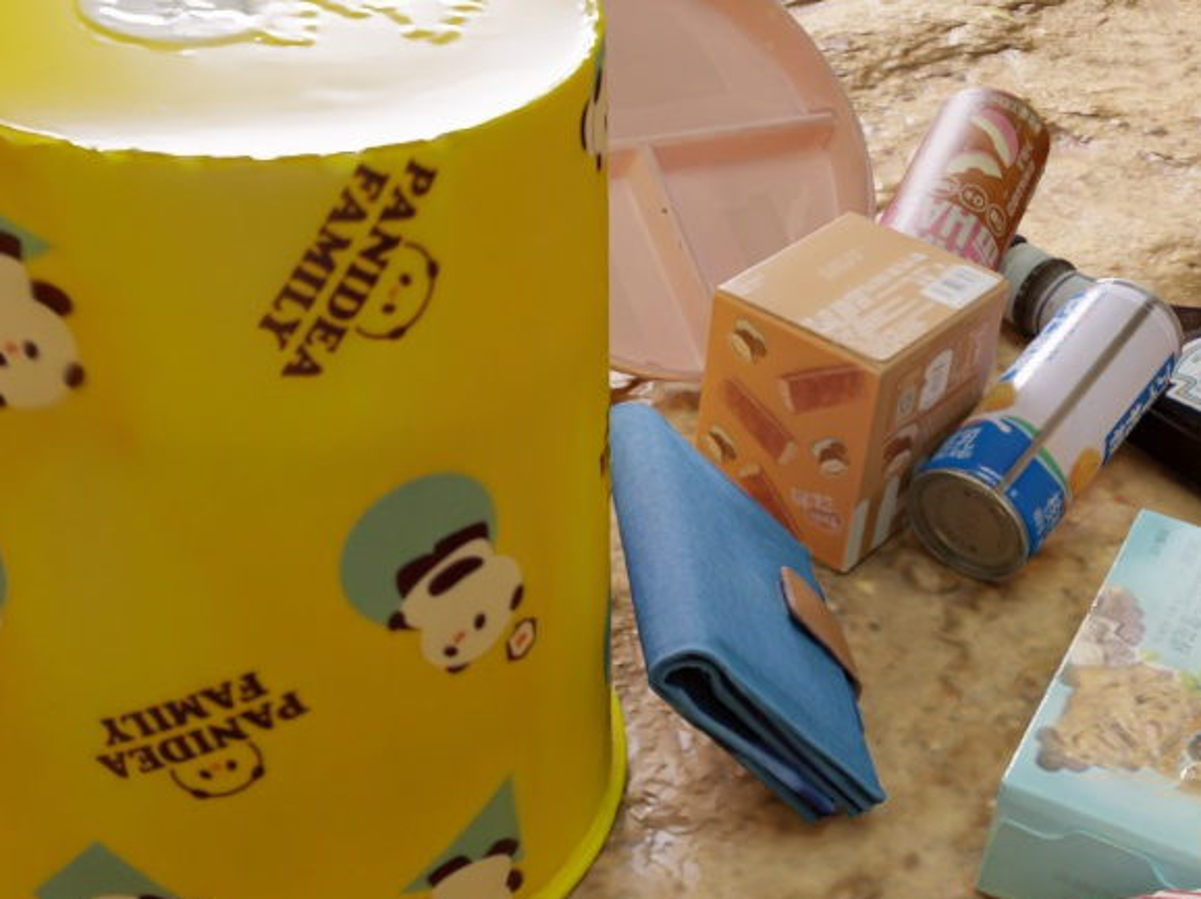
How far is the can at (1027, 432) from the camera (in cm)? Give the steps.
Edge pixels: (1161, 298), (936, 557)
True size ~ 13.5 cm
Apparent size = sqrt((1161 - 936)**2 + (557 - 298)**2) = 343 px
Focal length ~ 1910 px
Distance from the camera = focal length * true size / apparent size = 1910 * 13.5 / 343 = 75.2 cm
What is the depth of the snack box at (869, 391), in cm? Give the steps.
Edge pixels: (998, 274), (810, 554)
True size ~ 13.1 cm
Apparent size = sqrt((998 - 810)**2 + (554 - 274)**2) = 337 px
Distance from the camera = focal length * true size / apparent size = 1910 * 13.1 / 337 = 74.2 cm
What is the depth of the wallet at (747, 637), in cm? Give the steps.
Edge pixels: (617, 404), (874, 806)
True size ~ 15.9 cm
Apparent size = sqrt((874 - 617)**2 + (806 - 404)**2) = 477 px
Distance from the camera = focal length * true size / apparent size = 1910 * 15.9 / 477 = 63.7 cm
